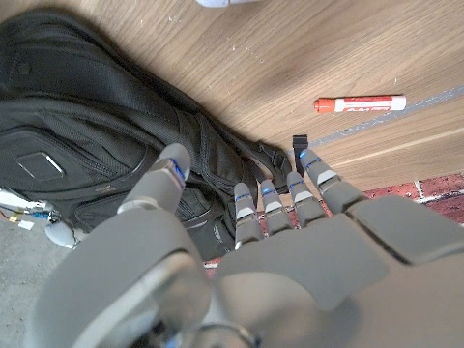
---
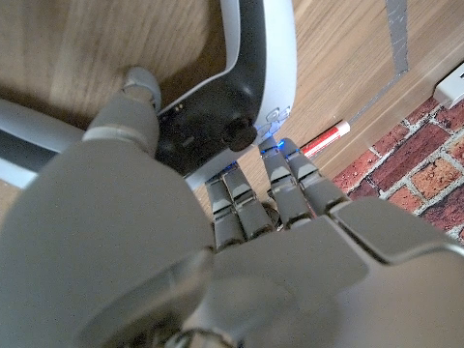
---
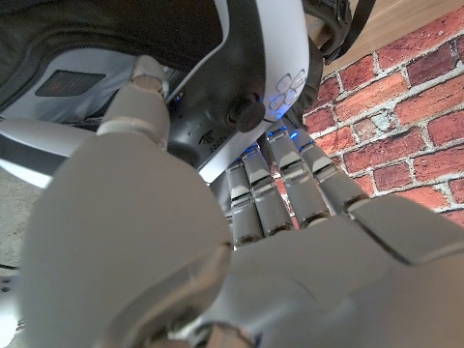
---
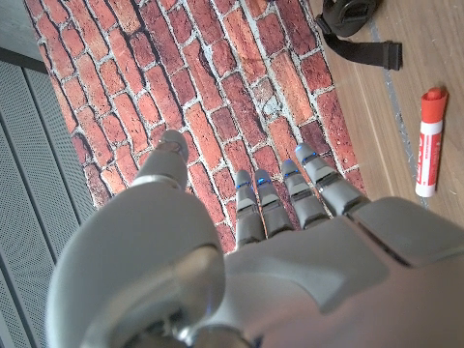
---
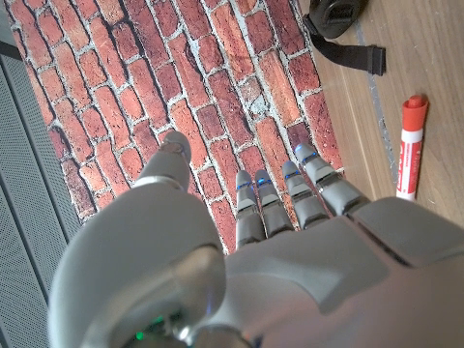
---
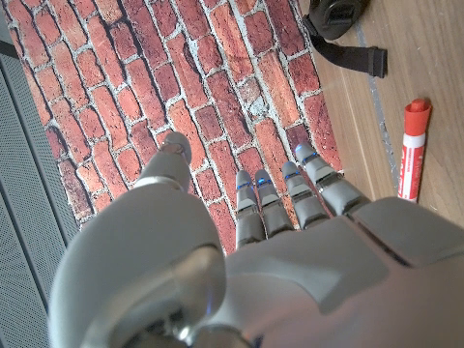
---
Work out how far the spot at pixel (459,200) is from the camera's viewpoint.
163 mm
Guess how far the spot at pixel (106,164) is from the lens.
692 mm
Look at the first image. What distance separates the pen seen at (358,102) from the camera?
289 mm
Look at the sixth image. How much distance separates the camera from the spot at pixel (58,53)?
692 mm
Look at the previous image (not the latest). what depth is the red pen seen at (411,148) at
198 mm
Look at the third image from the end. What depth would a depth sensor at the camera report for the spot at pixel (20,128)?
1352 mm
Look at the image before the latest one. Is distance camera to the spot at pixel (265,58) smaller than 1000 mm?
Yes
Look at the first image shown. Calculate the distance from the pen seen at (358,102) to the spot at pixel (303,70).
93 mm
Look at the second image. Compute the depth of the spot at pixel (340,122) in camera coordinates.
315 mm
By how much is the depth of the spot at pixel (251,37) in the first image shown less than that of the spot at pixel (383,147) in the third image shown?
295 mm
